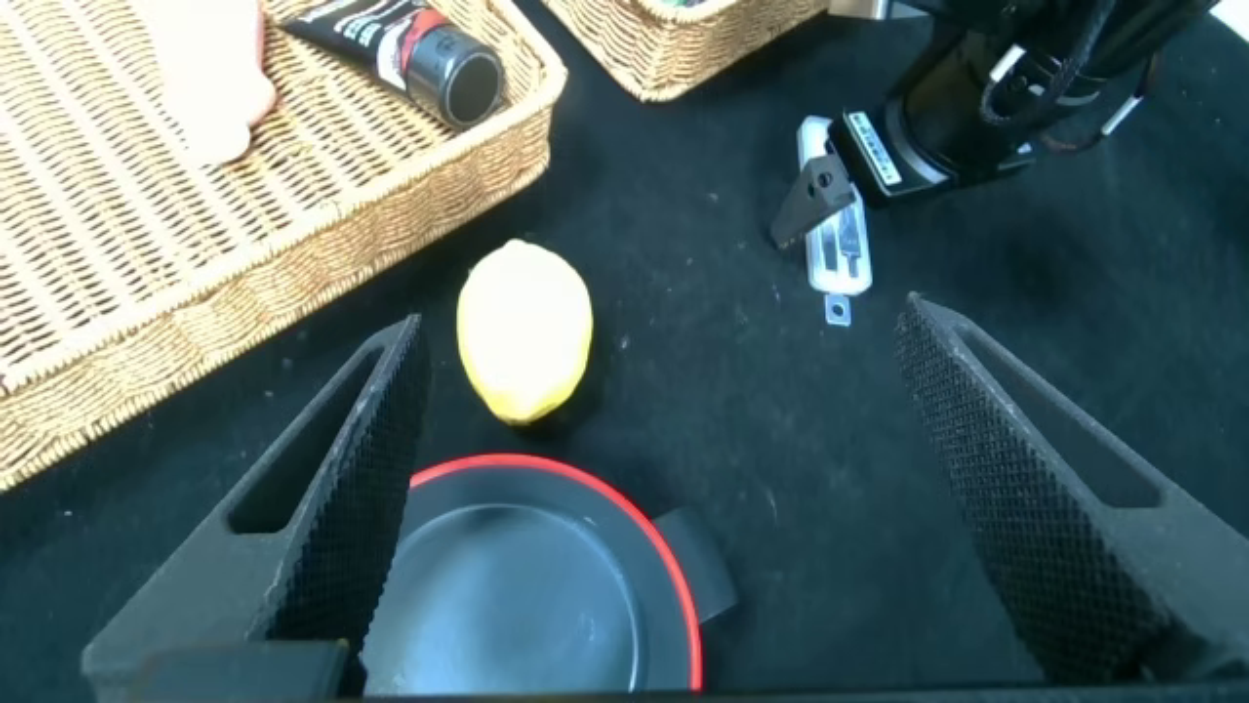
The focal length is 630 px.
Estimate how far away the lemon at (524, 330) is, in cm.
29.6
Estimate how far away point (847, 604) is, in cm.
31.2
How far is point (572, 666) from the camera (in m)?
0.279
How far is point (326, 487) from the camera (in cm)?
7.7
